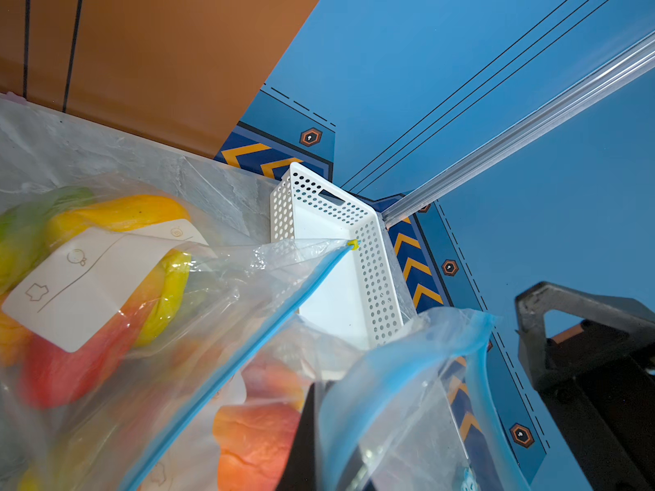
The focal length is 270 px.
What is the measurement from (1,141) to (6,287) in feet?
0.625

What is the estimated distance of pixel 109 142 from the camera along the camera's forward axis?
369 mm

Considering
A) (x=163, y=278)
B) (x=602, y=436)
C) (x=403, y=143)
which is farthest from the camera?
(x=403, y=143)

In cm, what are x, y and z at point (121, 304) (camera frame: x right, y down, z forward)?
(-15.9, 4.2, 21.3)

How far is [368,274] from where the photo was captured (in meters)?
0.617

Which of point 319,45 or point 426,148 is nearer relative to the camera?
point 319,45

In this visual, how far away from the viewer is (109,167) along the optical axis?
1.162ft

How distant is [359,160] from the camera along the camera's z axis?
63.8cm

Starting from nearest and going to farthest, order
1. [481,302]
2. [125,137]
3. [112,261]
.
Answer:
[112,261]
[125,137]
[481,302]

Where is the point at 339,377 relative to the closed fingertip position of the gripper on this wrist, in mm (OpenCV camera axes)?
(17, 130, 307)

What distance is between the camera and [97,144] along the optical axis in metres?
0.356

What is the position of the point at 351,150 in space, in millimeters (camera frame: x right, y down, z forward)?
(51, -194, 599)

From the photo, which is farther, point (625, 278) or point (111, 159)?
point (625, 278)

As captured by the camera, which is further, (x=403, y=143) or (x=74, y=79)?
(x=403, y=143)

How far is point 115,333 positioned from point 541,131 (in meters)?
0.874

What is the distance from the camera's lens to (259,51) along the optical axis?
1.197 ft

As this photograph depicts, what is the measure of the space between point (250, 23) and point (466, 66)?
1.233 feet

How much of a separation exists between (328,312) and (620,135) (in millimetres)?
703

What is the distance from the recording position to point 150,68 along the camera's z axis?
347mm

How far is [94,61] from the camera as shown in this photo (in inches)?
12.65

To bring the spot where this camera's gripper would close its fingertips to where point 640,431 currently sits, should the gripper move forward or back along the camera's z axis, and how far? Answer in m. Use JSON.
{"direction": "forward", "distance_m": 0.043}

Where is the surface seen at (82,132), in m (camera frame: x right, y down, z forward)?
(-0.312, -0.135, 0.348)

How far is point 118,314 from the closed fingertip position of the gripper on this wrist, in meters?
0.196

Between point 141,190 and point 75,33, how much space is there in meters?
0.167

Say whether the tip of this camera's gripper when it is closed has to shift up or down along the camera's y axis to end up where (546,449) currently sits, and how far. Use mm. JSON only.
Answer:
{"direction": "down", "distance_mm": 370}

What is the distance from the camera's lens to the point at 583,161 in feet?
2.007

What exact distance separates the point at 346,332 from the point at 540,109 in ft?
2.169
